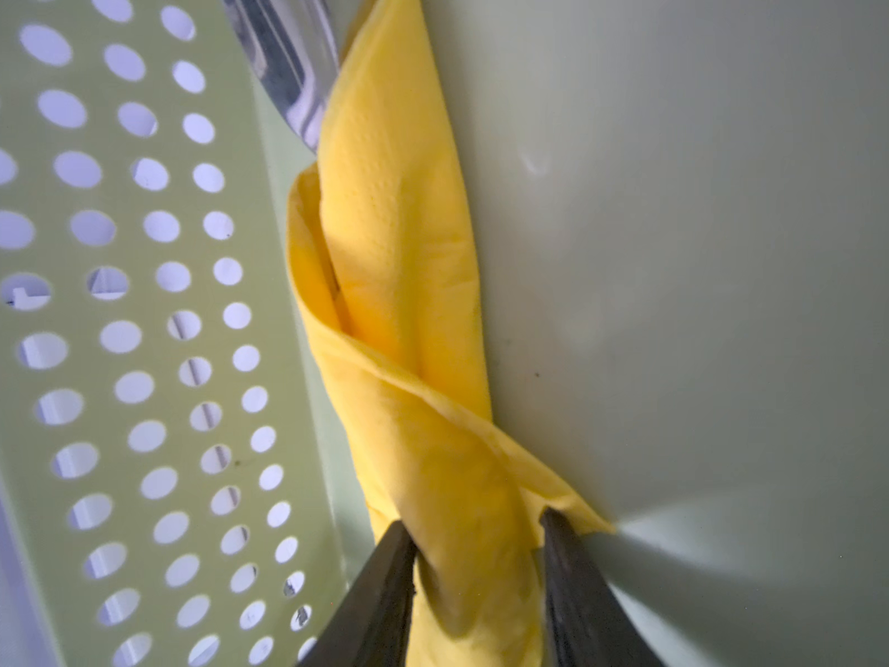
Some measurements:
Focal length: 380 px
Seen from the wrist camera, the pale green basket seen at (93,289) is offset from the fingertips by 10.9 cm to the left.
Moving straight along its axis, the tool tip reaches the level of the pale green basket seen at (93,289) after 4.0 cm.
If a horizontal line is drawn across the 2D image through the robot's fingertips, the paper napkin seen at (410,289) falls above it.
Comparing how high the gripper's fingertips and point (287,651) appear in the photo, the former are higher.
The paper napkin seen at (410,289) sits 6.0 cm from the gripper's fingertips.
